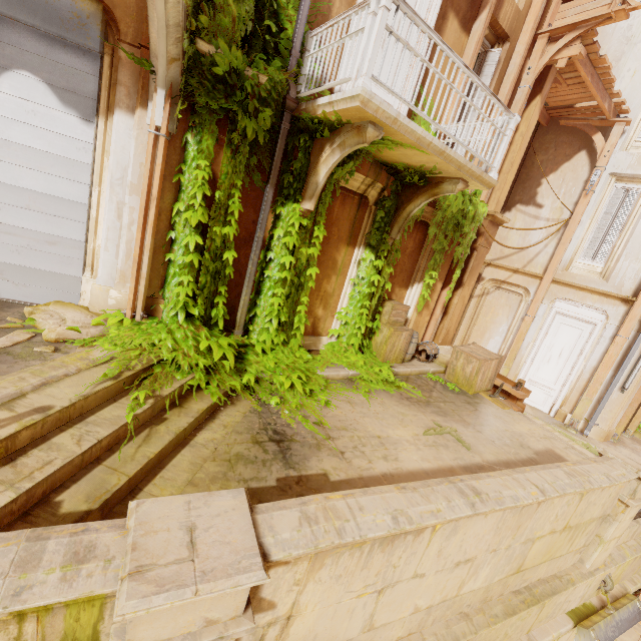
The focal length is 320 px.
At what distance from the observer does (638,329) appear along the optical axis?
9766mm

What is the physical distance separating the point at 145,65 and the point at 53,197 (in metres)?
2.27

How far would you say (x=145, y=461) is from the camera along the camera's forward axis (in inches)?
126

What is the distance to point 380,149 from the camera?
5.60 metres

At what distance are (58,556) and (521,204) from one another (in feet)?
47.5

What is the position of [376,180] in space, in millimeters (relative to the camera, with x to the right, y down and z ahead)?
(1131, -2842, 6520)

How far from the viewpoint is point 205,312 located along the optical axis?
5.47 metres

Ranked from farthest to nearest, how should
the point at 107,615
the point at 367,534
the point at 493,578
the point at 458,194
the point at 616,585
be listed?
the point at 458,194
the point at 616,585
the point at 493,578
the point at 367,534
the point at 107,615

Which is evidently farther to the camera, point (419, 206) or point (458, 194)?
point (458, 194)

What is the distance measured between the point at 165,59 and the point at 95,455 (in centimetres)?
446

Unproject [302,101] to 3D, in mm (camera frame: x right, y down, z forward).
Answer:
(-295, -3681, 5391)

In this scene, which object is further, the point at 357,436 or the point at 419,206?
the point at 419,206

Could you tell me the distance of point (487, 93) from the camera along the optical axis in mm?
5199

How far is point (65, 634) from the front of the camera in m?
1.40

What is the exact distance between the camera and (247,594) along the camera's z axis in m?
1.61

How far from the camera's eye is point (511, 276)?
39.1 feet

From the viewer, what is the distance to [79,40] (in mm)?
4047

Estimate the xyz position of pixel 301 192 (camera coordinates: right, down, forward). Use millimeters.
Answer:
(-326, -2246, 5637)

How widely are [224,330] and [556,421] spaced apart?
11531 mm

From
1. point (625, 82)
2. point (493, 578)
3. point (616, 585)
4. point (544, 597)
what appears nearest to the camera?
point (493, 578)

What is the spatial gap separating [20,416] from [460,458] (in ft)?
18.5

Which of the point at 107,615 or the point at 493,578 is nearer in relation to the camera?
the point at 107,615

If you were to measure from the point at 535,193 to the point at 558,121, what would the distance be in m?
2.40
